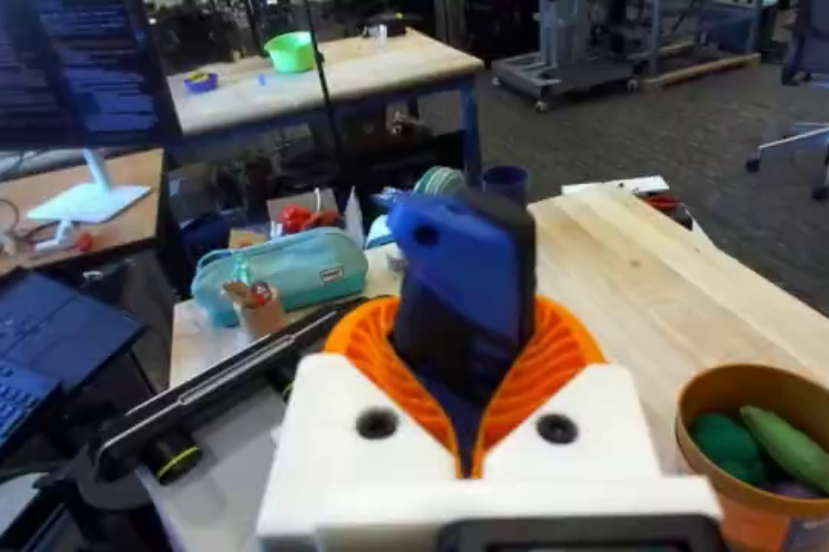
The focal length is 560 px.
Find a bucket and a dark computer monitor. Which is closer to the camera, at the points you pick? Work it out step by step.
Bucket: pixel (290, 46), depth ≈ 240.3 cm
Dark computer monitor: pixel (59, 78), depth ≈ 127.0 cm
Comparison: 127.0 < 240.3
Closer to the camera: dark computer monitor
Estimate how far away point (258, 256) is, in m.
0.767
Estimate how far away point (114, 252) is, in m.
1.275
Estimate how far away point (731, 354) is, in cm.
63.7
